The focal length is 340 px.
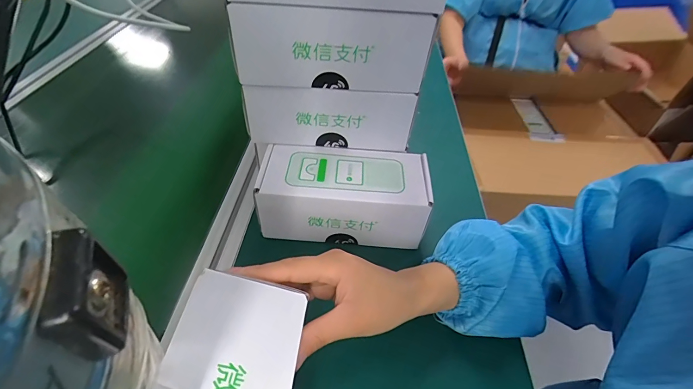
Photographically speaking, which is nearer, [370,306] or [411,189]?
[370,306]

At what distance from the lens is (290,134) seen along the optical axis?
0.395 m

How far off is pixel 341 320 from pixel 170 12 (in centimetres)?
69.5

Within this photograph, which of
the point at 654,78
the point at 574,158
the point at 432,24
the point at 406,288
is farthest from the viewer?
the point at 654,78

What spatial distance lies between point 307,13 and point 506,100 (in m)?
0.874

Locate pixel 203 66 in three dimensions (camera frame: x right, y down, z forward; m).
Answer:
(-0.311, -0.279, 0.750)

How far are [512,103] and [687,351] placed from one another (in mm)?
938

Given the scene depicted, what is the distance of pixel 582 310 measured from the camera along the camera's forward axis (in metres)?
0.323

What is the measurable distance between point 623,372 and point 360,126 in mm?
303

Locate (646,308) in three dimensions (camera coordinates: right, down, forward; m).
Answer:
(0.193, 0.073, 0.220)

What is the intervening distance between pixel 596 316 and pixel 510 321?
78 millimetres

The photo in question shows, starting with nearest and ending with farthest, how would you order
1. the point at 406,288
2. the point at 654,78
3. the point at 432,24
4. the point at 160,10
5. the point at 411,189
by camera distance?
1. the point at 406,288
2. the point at 432,24
3. the point at 411,189
4. the point at 160,10
5. the point at 654,78

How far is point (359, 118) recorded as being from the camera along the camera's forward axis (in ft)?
1.249

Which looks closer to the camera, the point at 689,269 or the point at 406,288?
the point at 689,269

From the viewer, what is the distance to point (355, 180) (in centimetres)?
37.1

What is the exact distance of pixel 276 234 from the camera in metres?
0.396

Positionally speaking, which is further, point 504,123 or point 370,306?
point 504,123

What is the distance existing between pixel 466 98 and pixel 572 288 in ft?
2.446

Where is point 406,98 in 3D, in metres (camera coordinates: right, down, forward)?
(0.064, -0.102, 0.363)

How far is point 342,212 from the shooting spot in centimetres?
36.4

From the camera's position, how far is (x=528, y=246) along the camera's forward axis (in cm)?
32.6

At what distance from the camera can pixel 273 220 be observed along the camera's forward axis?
14.88 inches

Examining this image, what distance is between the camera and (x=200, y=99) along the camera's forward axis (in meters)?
0.814
